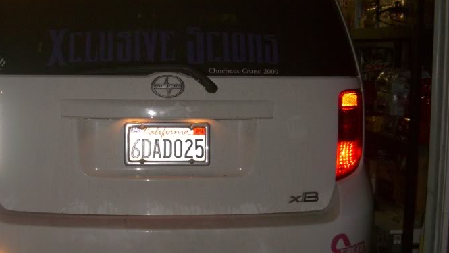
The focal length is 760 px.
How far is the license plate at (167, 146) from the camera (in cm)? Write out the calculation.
Opposite edges: (124, 144), (209, 144)
True span ≈ 30.9 cm
Span in pixels = 209 - 124 = 85 px
Distance from the camera = focal length × true span / span in pixels = 760 × 30.9 / 85 = 276.3 cm
